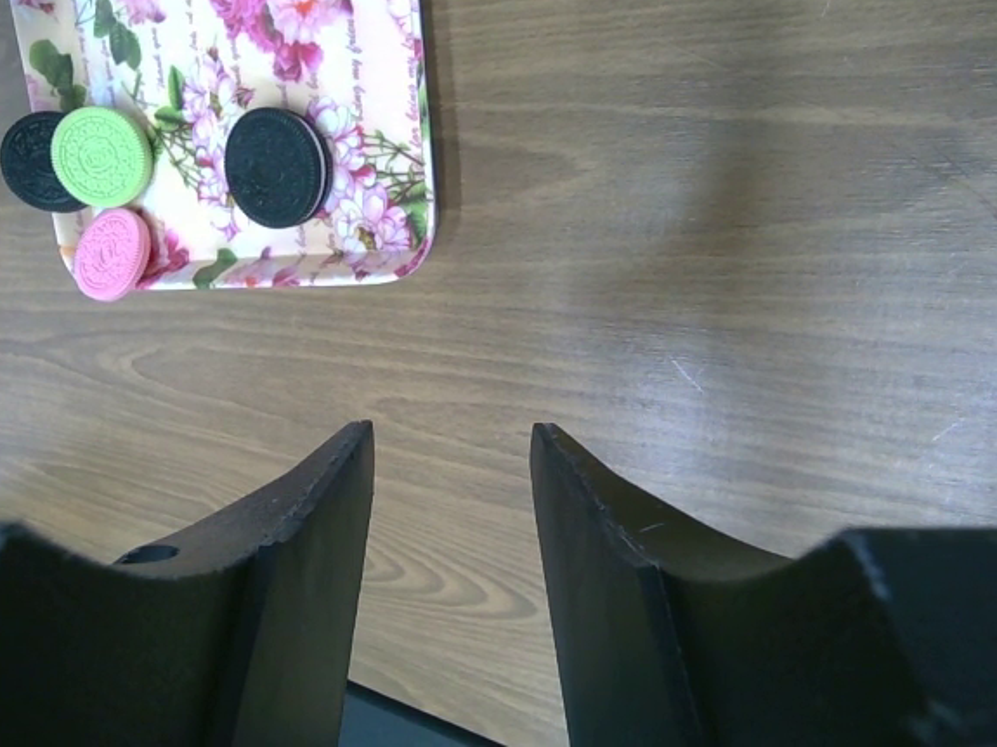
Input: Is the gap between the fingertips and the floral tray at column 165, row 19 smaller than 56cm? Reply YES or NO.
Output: YES.
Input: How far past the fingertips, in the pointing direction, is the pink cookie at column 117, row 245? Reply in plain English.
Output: Counting only the direction the gripper points, the pink cookie at column 117, row 245 is ahead of the jaw tips by 14.7cm.
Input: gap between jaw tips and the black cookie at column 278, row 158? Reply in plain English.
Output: The separation between the fingertips and the black cookie at column 278, row 158 measures 15.2cm.
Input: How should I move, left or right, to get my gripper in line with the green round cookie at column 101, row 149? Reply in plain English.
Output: The green round cookie at column 101, row 149 lies to the gripper's left.
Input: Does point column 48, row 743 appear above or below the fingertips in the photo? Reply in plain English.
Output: In the photo, point column 48, row 743 is below the fingertips.
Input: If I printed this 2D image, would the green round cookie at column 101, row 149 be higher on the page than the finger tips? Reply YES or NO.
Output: YES.
